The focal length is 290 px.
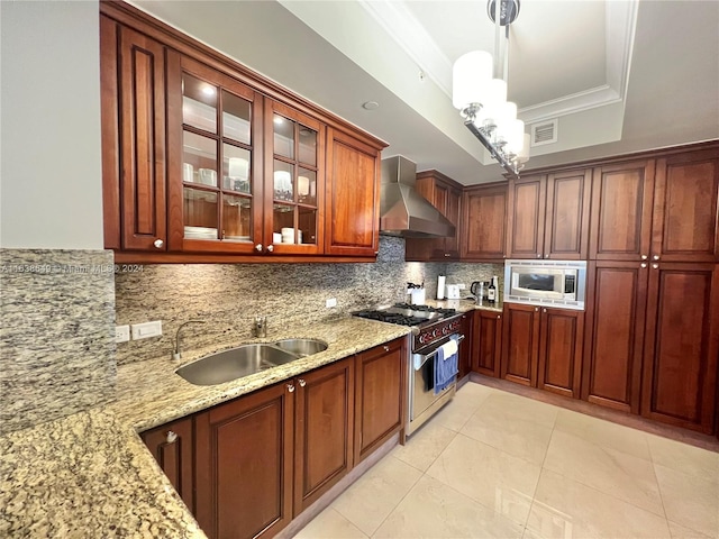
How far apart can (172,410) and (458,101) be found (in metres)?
1.72

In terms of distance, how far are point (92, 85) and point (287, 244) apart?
995 millimetres

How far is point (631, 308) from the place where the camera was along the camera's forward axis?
257 centimetres

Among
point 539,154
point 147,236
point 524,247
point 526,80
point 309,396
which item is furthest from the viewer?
point 524,247

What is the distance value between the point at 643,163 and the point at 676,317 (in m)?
1.34

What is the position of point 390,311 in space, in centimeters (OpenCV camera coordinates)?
(31, 42, 289)

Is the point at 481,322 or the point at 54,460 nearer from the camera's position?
the point at 54,460

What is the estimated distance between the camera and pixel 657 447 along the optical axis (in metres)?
2.31

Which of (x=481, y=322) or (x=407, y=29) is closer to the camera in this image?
(x=407, y=29)

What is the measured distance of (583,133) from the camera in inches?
92.3

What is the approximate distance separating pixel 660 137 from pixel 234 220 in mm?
3119

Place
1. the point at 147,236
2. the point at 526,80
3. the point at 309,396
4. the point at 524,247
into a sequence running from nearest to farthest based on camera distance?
1. the point at 147,236
2. the point at 309,396
3. the point at 526,80
4. the point at 524,247

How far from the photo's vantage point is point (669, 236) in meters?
2.41

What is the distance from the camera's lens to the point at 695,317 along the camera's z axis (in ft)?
7.67

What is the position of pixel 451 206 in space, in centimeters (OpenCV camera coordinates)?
(111, -77, 347)

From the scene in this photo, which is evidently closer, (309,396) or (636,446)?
(309,396)

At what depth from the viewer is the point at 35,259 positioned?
877mm

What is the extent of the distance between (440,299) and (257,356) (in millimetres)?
2649

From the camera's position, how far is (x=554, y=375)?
2945mm

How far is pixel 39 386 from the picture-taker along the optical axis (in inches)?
35.0

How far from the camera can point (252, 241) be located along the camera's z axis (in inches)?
60.4

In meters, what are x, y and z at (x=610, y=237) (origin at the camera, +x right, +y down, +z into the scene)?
(2.32, -0.30, 2.66)

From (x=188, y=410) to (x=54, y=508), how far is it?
0.44 metres
